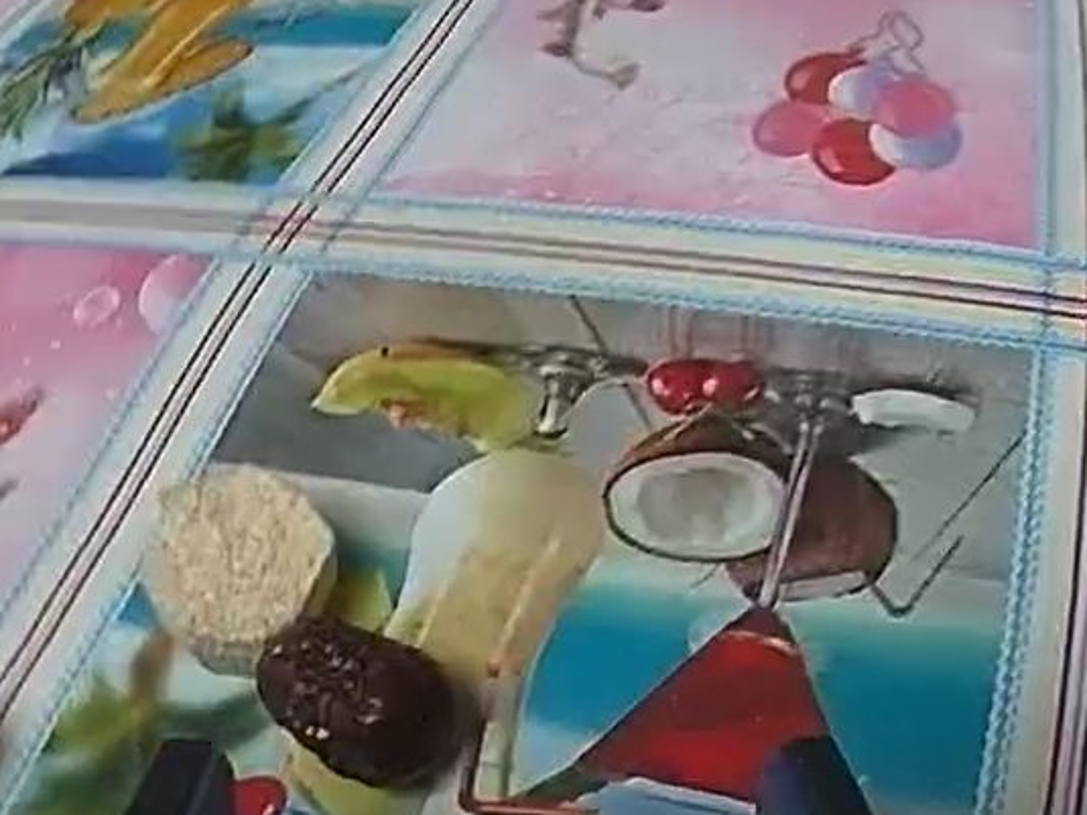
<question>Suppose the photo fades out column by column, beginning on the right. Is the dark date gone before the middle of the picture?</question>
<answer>no</answer>
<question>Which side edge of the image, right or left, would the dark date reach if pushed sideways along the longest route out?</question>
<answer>right</answer>
